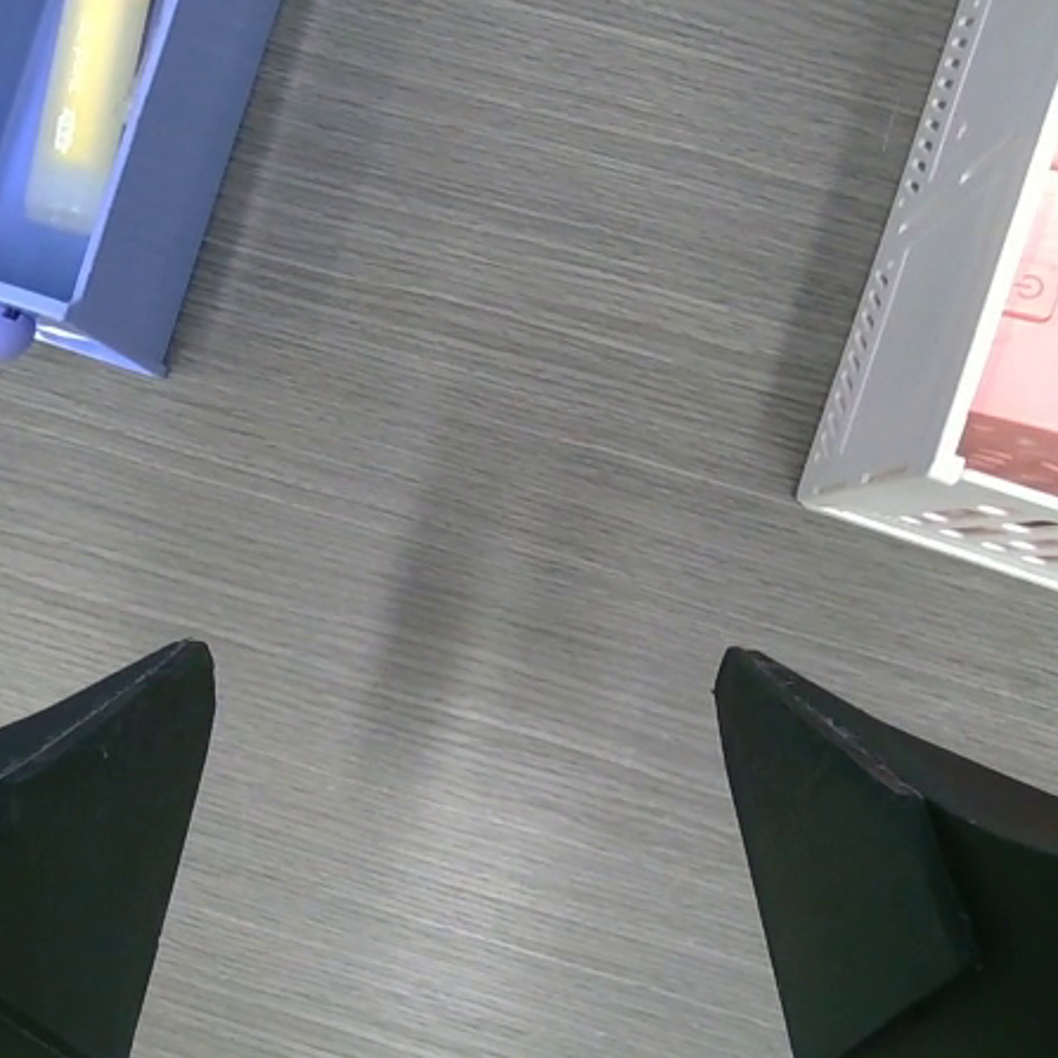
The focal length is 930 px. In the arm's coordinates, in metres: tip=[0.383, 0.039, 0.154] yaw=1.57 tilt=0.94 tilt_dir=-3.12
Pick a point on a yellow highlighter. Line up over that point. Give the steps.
Yellow highlighter: at (98, 55)
Where the gripper would land: (482, 643)
Error right in the image ≈ -0.115 m
Error up in the image ≈ 0.174 m
Image right, in the arm's axes = (cos(yaw), sin(yaw)) = (cos(1.57), sin(1.57)) = (0.001, 1.000)
Image up, in the arm's axes = (-sin(yaw), cos(yaw)) = (-1.000, 0.001)
Move = error right × image right + error up × image up = -0.115 × (0.001, 1.000) + 0.174 × (-1.000, 0.001) = (-0.174, -0.115) m
New position = tip + move = (0.383, 0.039) + (-0.174, -0.115) = (0.209, -0.076) m
Length of the move = √((-0.174)² + (-0.115)²) = 0.209 m
Lined up before moving (within 0.02 m)? 0.209 ≥ 0.02, so no
